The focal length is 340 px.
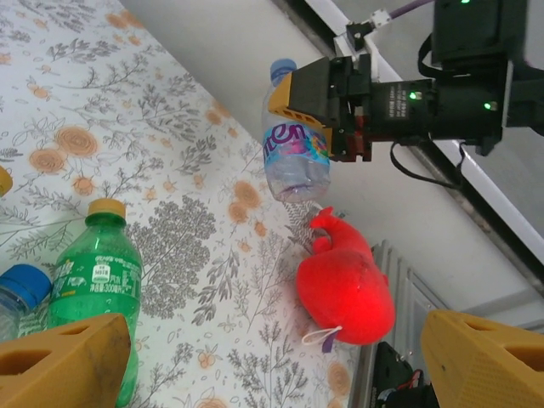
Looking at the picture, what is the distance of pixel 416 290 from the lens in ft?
2.14

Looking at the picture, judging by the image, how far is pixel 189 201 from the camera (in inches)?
15.94

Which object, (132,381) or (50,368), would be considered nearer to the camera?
(50,368)

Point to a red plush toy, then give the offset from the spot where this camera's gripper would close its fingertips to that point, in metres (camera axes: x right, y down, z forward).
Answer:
[348, 285], offset (0.088, 0.056, 0.282)

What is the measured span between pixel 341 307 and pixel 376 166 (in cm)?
35.6

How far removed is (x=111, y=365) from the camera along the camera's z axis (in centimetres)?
8.6

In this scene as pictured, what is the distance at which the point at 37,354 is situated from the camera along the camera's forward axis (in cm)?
7.1

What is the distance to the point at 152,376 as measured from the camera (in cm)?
27.7

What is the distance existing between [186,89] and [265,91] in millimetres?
186

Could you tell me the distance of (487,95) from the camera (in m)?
0.26

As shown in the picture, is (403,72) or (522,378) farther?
(403,72)

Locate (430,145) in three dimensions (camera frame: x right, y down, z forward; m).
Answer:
(0.286, -0.103, 0.587)

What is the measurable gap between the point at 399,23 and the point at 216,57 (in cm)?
33.4

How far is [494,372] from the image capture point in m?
0.07

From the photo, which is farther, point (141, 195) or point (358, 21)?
point (358, 21)

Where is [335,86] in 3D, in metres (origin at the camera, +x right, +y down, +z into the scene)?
(0.060, -0.105, 0.297)

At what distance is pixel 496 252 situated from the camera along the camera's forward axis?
65.7 cm

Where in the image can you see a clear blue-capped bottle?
(293,156)

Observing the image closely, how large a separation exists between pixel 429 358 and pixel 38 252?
295 mm
